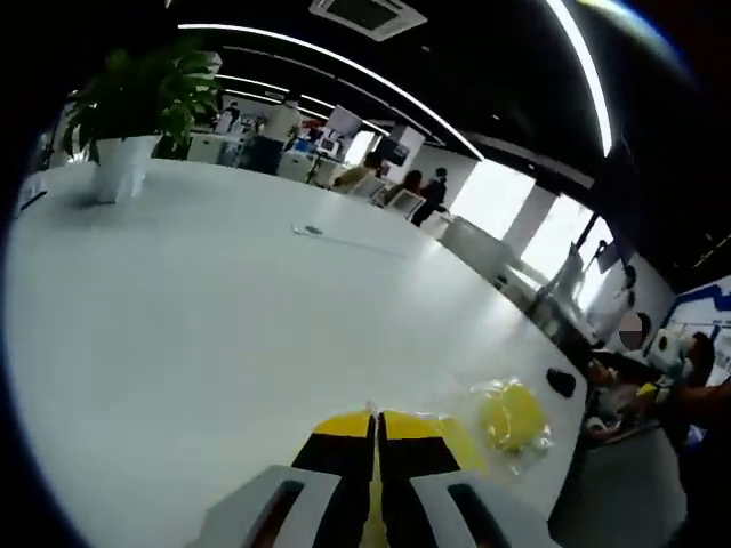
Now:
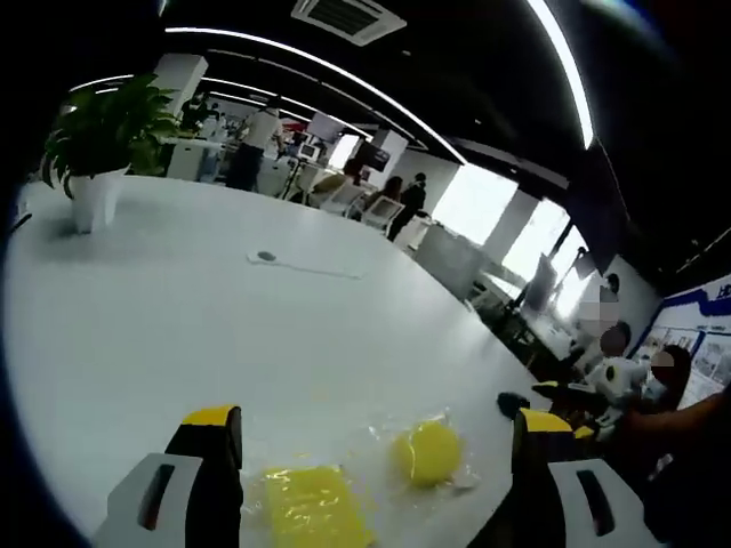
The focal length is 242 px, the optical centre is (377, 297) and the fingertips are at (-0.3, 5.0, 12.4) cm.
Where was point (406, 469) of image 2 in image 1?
[500, 429]
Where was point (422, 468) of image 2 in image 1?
[516, 426]
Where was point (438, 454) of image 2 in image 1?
[526, 413]
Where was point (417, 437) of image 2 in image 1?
[505, 397]
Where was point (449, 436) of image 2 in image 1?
[531, 397]
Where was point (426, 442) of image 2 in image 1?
[513, 402]
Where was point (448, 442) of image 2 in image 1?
[532, 402]
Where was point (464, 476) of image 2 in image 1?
[542, 439]
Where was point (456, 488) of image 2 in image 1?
[536, 450]
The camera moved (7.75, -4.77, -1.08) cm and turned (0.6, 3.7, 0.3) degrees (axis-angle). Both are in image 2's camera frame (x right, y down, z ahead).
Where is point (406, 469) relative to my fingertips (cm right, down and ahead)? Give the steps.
In image 1: (500, 429)
Lens distortion: too large to triangulate
Estimated depth ≈ 20.3 cm
Right of the camera ≈ 2.9 cm
Down from the camera ≈ 17.8 cm
From the fingertips = (right, down, depth) − fingertips = (2.9, 17.8, 20.3) − (-0.3, 5.0, 12.4) = (3.2, 12.8, 7.9) cm
Between the fingers? no
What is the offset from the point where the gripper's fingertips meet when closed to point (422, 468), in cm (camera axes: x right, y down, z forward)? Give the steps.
In image 1: (516, 426)
Lens distortion: too large to triangulate
Estimated depth ≈ 20.1 cm
Right of the camera ≈ 4.6 cm
Down from the camera ≈ 17.6 cm
From the fingertips = (right, down, depth) − fingertips = (4.6, 17.6, 20.1) − (-0.3, 5.0, 12.4) = (4.9, 12.6, 7.7) cm
Between the fingers? no
